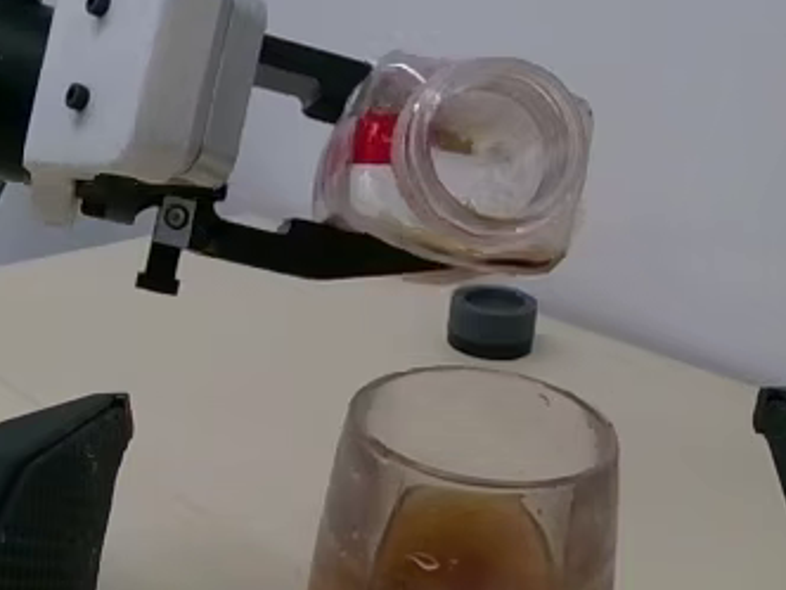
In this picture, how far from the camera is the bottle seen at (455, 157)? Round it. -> Approximately 20 cm.
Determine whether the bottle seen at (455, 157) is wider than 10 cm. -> No.
